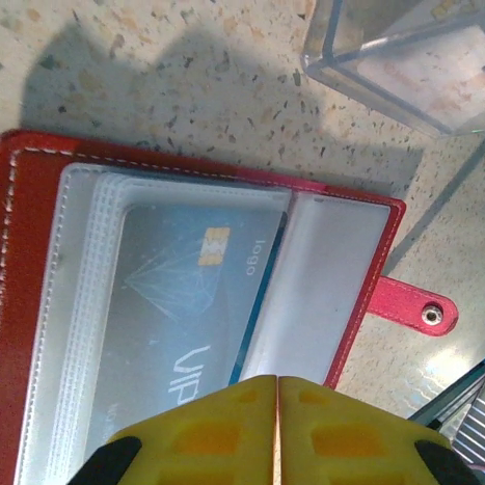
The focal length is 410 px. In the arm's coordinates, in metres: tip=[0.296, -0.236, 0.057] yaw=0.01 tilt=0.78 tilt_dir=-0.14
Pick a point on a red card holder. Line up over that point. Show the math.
Red card holder: at (28, 160)
Where the gripper would land: (193, 323)
Gap right in the image: about -0.025 m
Gap up in the image: about 0.053 m
Image right, in the arm's axes = (cos(yaw), sin(yaw)) = (cos(0.01), sin(0.01)) = (1.000, 0.010)
Image up, in the arm's axes = (-sin(yaw), cos(yaw)) = (-0.010, 1.000)
Move = gap right * image right + gap up * image up = -0.025 * (1.000, 0.010) + 0.053 * (-0.010, 1.000) = (-0.026, 0.053) m
New position = tip + move = (0.296, -0.236) + (-0.026, 0.053) = (0.270, -0.183) m
Distance to move = sqrt((-0.026)^2 + 0.053^2) = 0.059 m
Already lined up (within 0.02 m)? 0.059 >= 0.02, so no
